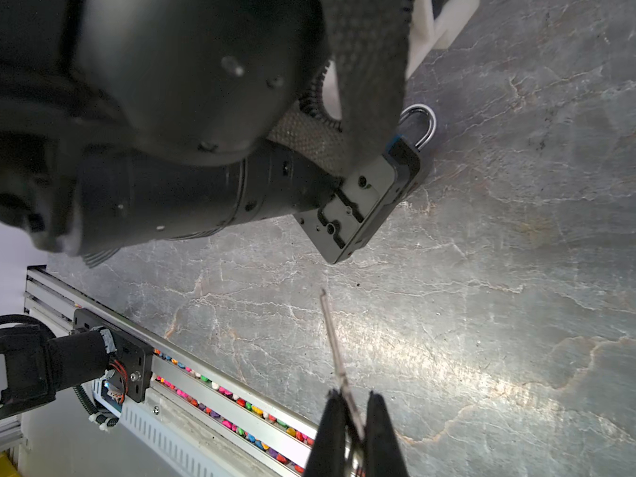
Operator: From the viewpoint of this shot, is the surface at (211, 348) under 200 millimeters away?
[A] No [B] Yes
Robot: A
Operator: If you measured straight from the surface at (573, 117) to the surface at (504, 321) with a ruler, what would you get?
[A] 496 millimeters [B] 130 millimeters [C] 254 millimeters [D] 67 millimeters
Robot: B
Operator: I want to know how far the surface at (7, 421) is from the surface at (211, 348).
[A] 1735 millimeters [B] 865 millimeters [C] 611 millimeters [D] 1225 millimeters
Robot: C
Operator: Report the depth value at the surface at (573, 117).
[A] 294 millimeters [B] 180 millimeters [C] 111 millimeters [D] 479 millimeters
Robot: B
Operator: From where this photo was taken, how far away is the surface at (504, 321)?
[A] 203 millimeters [B] 349 millimeters
Robot: A
